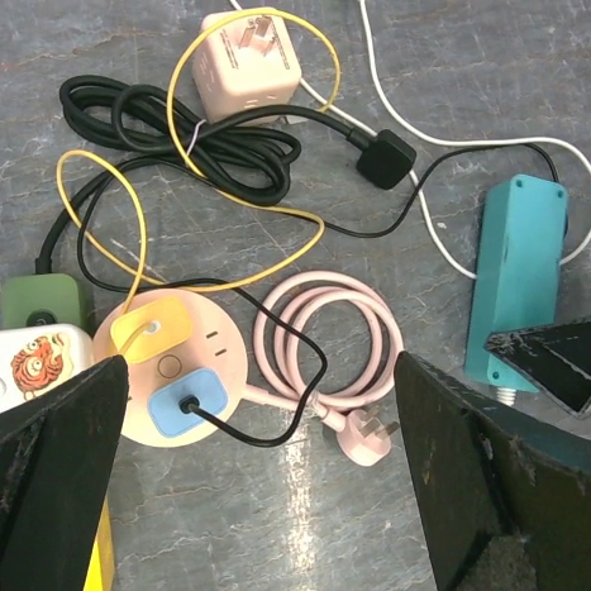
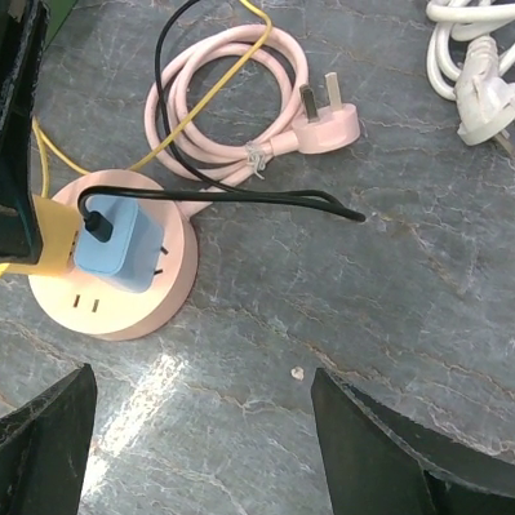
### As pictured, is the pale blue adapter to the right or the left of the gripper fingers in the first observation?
right

